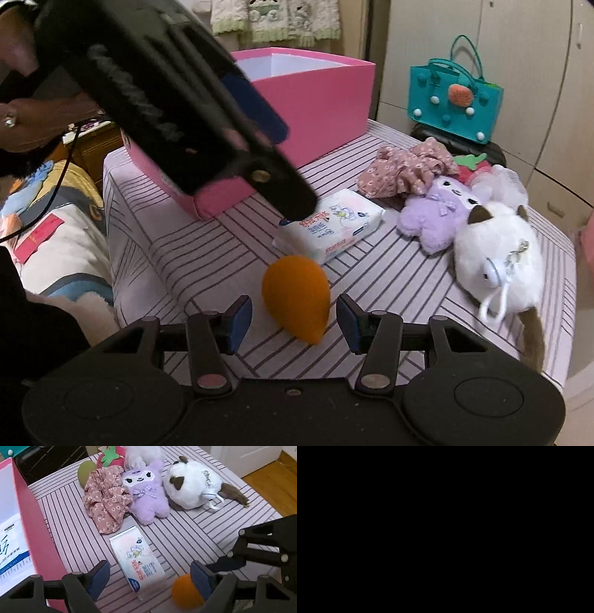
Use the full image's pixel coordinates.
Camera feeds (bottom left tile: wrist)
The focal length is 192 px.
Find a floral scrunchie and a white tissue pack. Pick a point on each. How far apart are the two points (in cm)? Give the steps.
Floral scrunchie: at (105, 500), depth: about 23.9 cm
White tissue pack: at (138, 563), depth: about 21.6 cm
Offset across the image: about 8.8 cm
Depth offset = 23.9 - 21.6 = 2.3 cm
Total distance = sqrt(offset across the image^2 + depth offset^2) = sqrt(8.8^2 + 2.3^2) = 9.1 cm
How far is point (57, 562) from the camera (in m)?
0.21
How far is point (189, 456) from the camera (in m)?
0.37
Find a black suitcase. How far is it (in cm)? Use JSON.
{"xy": [54, 451], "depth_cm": 74.6}
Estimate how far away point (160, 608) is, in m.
0.20
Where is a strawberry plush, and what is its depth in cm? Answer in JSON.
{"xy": [113, 457], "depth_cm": 31.5}
